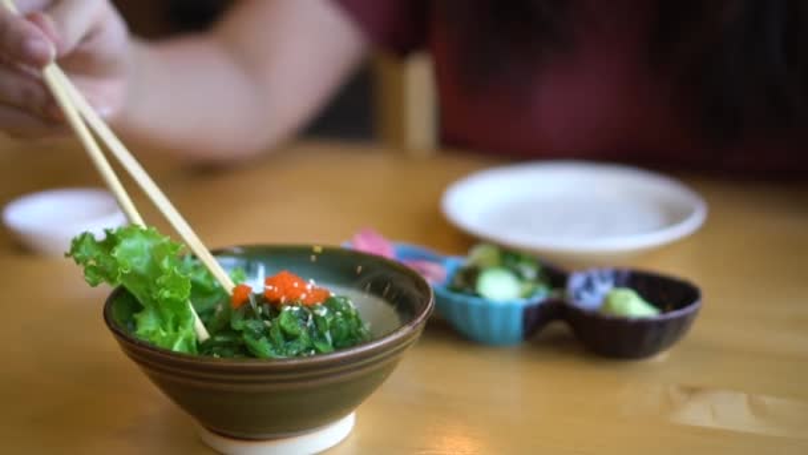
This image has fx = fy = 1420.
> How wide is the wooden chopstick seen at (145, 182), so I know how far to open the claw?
0.6 cm.
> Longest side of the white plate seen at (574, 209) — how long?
15.1 cm.
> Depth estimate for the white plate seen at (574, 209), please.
82.1 cm.
